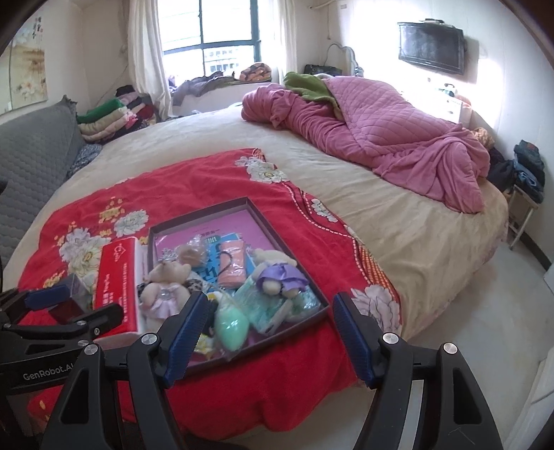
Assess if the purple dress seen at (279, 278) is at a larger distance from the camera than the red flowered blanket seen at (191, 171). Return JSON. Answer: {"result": false}
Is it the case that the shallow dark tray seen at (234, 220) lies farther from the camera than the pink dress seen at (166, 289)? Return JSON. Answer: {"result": true}
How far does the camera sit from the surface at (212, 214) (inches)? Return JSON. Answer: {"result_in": 17.9}
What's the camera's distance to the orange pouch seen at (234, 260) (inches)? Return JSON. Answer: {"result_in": 13.5}
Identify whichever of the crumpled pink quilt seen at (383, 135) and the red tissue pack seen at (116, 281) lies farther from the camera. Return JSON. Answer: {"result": "crumpled pink quilt"}
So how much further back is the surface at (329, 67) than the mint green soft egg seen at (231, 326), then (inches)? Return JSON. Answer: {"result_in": 96.0}
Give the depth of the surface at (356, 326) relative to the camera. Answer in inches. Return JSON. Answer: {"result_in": 3.4}
